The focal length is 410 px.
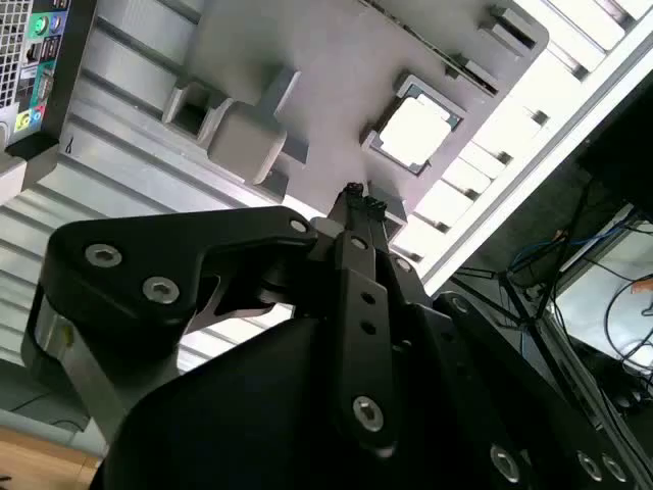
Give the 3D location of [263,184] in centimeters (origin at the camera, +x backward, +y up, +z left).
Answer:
(-31.2, 4.5, 4.7)

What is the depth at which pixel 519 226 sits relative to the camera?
1.341 metres

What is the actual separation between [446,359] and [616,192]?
1.227m

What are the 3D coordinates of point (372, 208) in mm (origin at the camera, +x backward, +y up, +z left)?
(-169, 14, -20)

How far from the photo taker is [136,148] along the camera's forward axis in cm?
33.9

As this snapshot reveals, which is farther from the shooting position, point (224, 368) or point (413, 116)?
point (413, 116)

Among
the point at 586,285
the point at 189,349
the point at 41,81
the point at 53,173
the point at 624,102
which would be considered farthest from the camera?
the point at 586,285

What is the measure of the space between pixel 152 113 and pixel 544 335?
3.688 feet

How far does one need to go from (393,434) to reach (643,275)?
1557mm

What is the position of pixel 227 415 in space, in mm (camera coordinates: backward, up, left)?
(-61, -26, 15)

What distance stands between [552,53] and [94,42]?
0.337 meters

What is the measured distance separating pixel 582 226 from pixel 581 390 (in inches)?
21.02

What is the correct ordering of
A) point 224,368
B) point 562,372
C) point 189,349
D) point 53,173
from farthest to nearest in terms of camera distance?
point 562,372
point 189,349
point 53,173
point 224,368

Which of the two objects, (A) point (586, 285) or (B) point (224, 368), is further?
(A) point (586, 285)

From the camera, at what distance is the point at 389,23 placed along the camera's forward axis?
280mm

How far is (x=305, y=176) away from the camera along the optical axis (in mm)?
342

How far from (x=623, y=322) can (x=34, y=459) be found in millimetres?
1712

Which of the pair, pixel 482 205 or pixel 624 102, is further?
pixel 624 102

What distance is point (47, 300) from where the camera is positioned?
0.246ft

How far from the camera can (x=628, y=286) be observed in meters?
1.286

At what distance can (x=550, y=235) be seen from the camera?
1357 millimetres

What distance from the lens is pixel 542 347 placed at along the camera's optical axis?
104.2cm

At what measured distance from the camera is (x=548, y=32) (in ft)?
0.909
